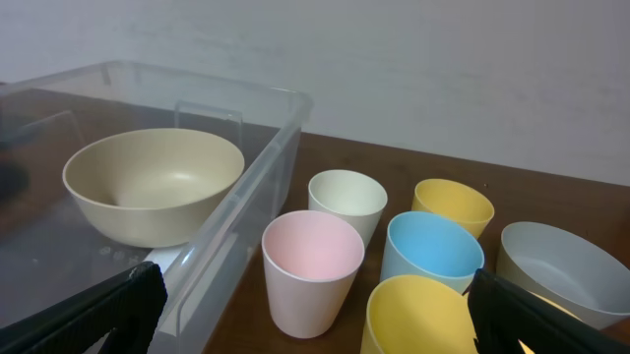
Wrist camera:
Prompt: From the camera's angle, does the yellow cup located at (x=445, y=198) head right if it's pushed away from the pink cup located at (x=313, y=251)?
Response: yes

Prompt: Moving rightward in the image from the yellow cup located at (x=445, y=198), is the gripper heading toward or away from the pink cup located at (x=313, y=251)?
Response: away from

